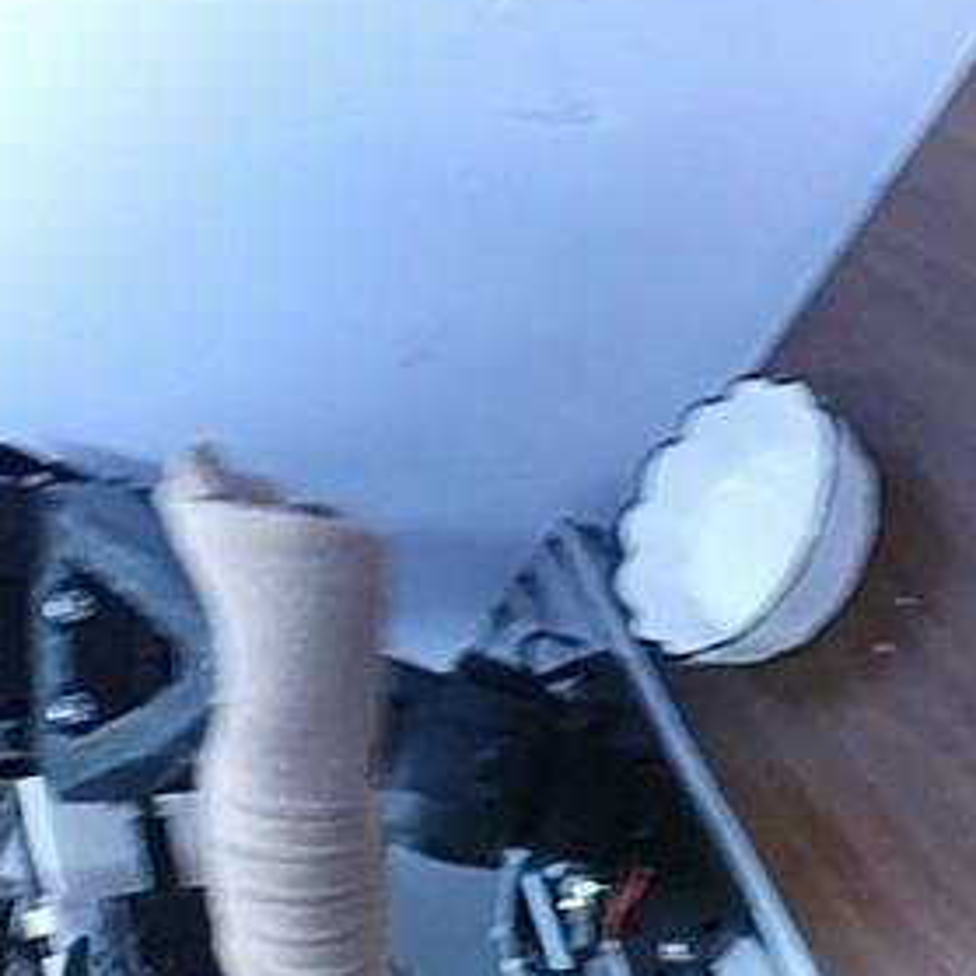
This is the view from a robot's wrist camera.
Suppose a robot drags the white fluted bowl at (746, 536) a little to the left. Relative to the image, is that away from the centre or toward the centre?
toward the centre
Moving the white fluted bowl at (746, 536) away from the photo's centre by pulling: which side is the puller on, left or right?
right
